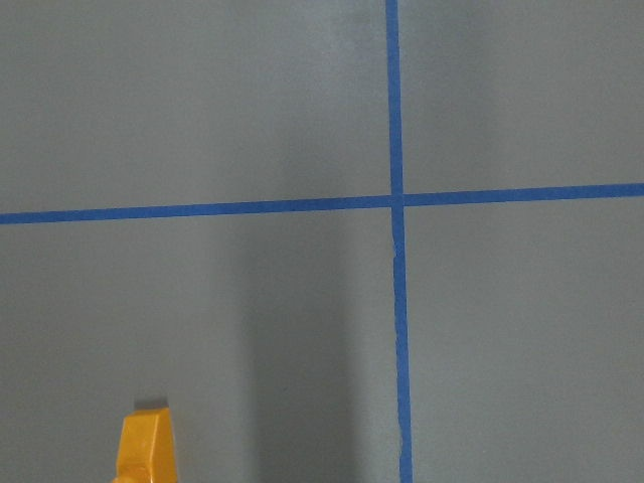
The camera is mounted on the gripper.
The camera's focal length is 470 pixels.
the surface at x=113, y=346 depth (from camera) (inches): 16
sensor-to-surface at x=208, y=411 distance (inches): 16
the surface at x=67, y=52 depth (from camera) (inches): 17
